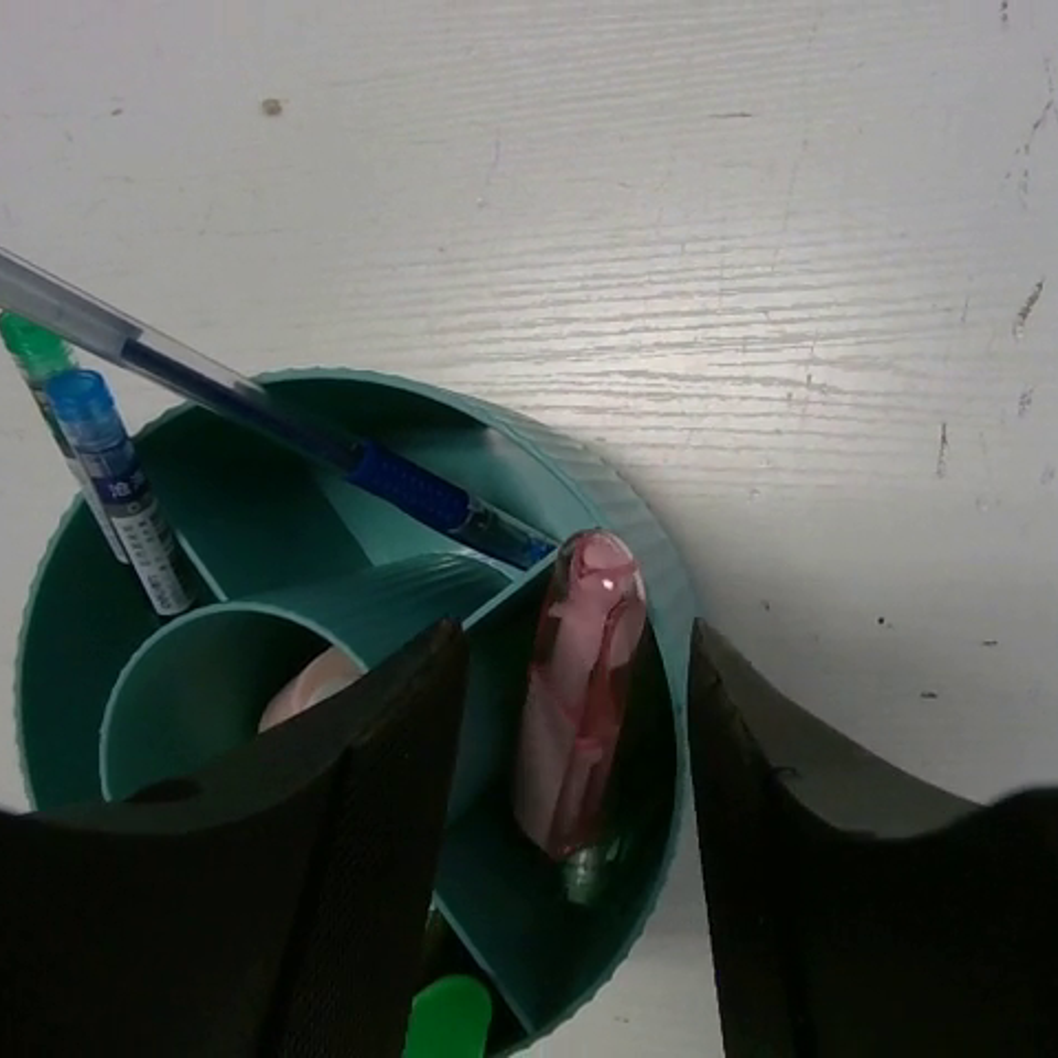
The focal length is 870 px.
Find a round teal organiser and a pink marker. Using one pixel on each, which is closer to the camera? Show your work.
Round teal organiser: pixel (294, 552), depth ≈ 21.3 cm
Pink marker: pixel (594, 611), depth ≈ 15.9 cm
Compare the depths: 15.9 < 21.3
Answer: pink marker
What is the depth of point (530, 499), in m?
0.233
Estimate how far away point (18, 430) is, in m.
0.294
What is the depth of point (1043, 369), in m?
0.233
